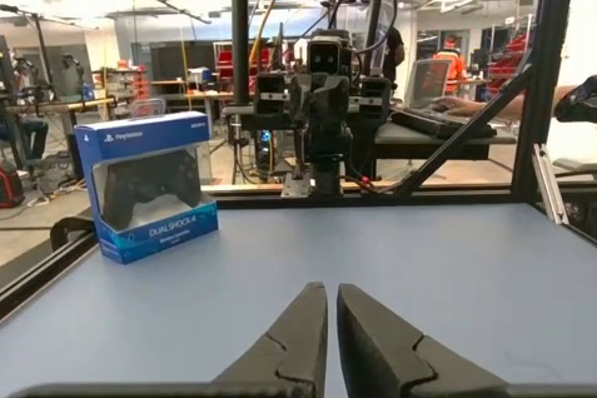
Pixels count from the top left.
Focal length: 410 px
[INFO] width across the blue box at pixel (154, 210): 17cm
[INFO] the blue box at pixel (154, 210) distance from viewpoint: 64cm
